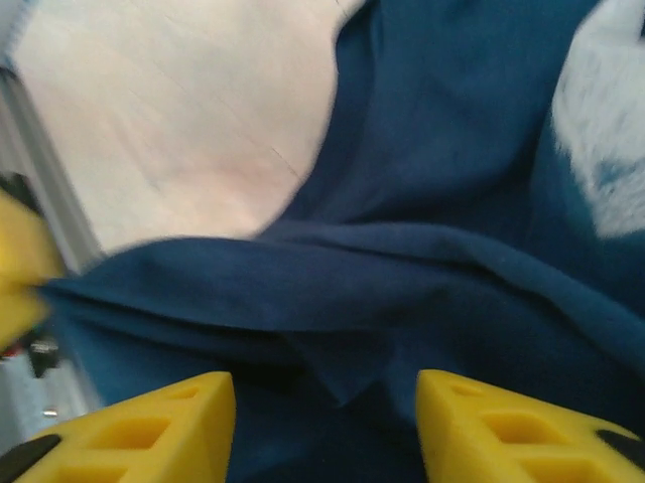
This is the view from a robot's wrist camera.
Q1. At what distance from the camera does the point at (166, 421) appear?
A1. 0.07 meters

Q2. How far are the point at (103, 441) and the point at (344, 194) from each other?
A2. 0.13 meters

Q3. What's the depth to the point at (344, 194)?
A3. 0.18 meters

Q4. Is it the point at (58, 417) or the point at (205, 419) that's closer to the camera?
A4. The point at (205, 419)

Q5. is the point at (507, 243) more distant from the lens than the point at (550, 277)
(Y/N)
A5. Y

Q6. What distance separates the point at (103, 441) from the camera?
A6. 0.07 meters

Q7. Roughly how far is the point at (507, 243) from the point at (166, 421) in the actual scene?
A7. 0.12 meters

